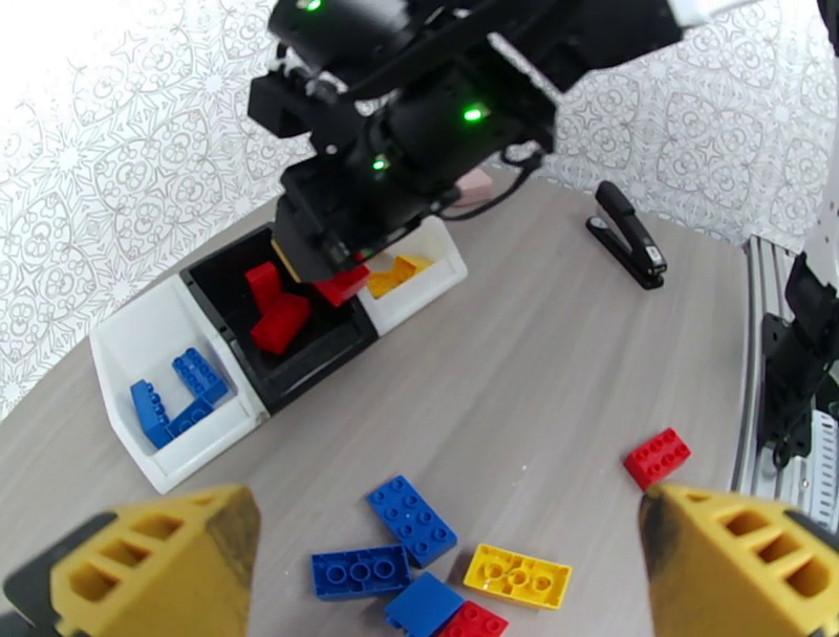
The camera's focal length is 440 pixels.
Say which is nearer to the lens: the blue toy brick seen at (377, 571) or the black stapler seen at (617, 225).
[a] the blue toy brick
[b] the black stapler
a
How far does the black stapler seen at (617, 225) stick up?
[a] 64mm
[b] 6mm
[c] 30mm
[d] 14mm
a
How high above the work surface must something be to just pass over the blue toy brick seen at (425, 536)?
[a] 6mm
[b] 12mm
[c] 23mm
c
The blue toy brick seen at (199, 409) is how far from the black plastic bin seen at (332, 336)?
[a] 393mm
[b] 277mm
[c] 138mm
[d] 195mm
c
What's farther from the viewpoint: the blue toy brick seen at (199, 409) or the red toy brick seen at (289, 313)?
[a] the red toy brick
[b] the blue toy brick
a
